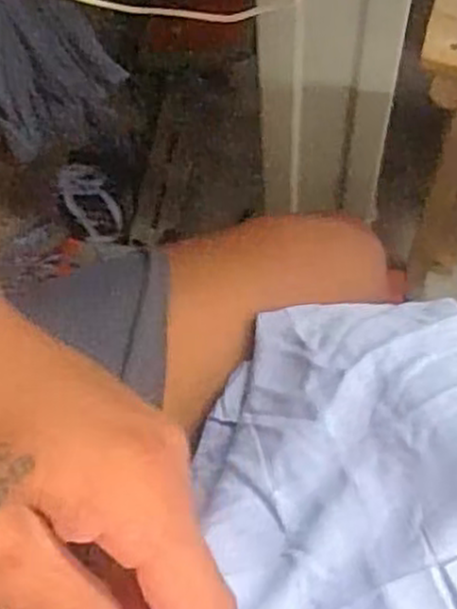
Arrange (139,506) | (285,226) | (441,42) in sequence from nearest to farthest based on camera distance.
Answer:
(139,506)
(285,226)
(441,42)

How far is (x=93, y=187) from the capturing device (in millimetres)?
973

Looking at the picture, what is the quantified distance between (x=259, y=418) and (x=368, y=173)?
1.143ft

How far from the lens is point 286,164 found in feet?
2.394

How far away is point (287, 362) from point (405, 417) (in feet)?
0.247

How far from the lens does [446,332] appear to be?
447mm

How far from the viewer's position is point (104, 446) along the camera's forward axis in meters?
0.239

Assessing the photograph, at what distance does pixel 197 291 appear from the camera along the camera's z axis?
18.85 inches

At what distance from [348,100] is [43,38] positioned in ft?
1.398

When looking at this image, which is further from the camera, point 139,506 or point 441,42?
point 441,42

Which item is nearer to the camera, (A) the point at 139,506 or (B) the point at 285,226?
(A) the point at 139,506

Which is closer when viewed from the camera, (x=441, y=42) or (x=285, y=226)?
(x=285, y=226)

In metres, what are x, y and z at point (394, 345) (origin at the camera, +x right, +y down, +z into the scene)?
(0.094, 0.020, 0.441)

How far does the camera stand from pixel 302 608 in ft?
1.273

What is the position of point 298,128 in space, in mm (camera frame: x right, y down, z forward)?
(66, -167, 692)

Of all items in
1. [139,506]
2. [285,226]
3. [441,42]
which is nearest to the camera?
[139,506]

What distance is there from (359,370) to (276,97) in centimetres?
31.4

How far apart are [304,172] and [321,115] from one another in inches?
2.91

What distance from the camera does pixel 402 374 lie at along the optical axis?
432mm

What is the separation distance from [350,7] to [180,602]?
456 millimetres

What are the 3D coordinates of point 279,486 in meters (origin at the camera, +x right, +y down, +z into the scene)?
(0.027, 0.092, 0.425)

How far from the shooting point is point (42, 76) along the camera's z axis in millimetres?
909

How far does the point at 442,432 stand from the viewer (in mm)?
411
